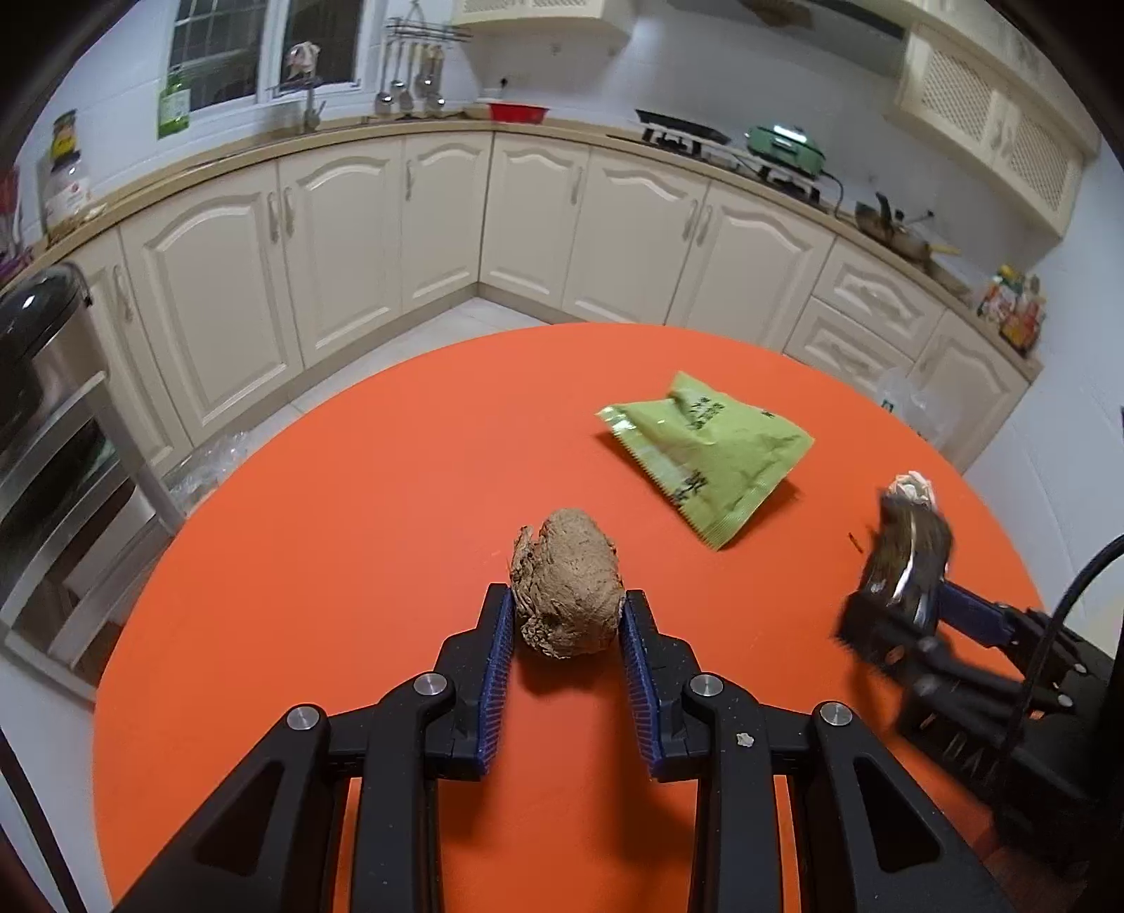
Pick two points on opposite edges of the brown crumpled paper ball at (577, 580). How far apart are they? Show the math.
True span ≈ 2.9 cm
Edge pixels: (514, 594), (620, 572)
Span in pixels = √((620 - 514)² + (594 - 572)²) = 108 px
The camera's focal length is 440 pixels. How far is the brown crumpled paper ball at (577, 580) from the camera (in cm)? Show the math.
Depth = focal length · true span / span in pixels = 440 · 2.9 / 108 = 11.8 cm
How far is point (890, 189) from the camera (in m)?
0.968
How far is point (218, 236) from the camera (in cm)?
63.4
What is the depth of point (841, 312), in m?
0.971
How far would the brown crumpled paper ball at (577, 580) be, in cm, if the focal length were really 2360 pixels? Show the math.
Depth = focal length · true span / span in pixels = 2360 · 2.9 / 108 = 63.4 cm
